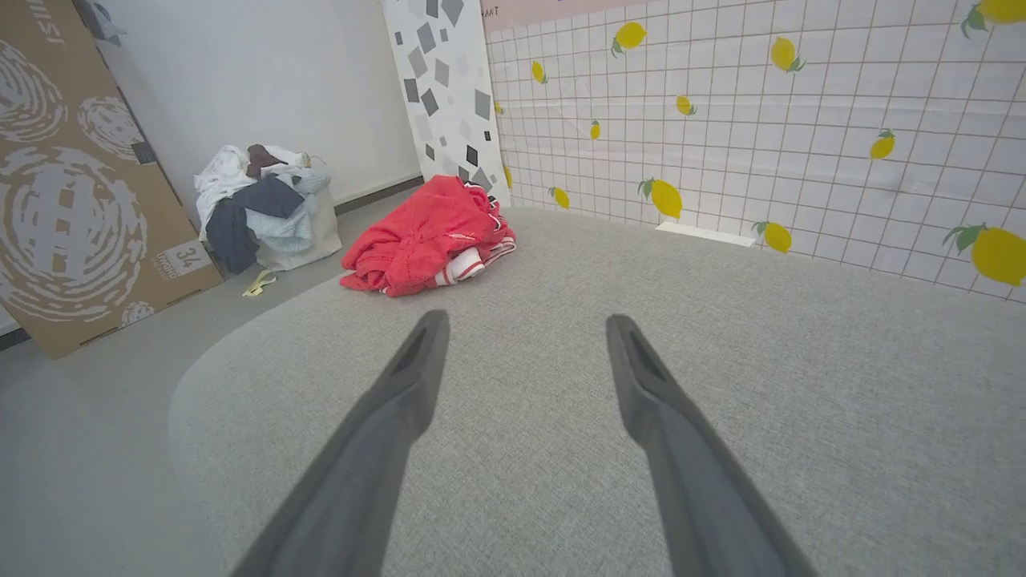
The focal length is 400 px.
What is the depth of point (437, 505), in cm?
22.0
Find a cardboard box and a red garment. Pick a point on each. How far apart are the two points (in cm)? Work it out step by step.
Cardboard box: pixel (105, 259), depth ≈ 127.4 cm
Red garment: pixel (446, 221), depth ≈ 40.7 cm
Gap in the image plane ≈ 131.0 cm
Depth gap = 127.4 − 40.7 = 86.7 cm
Total distance = √(gap in the image plane² + depth gap²) = √(131.0² + 86.7²) = 157.1 cm
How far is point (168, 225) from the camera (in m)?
1.358
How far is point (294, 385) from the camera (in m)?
0.331
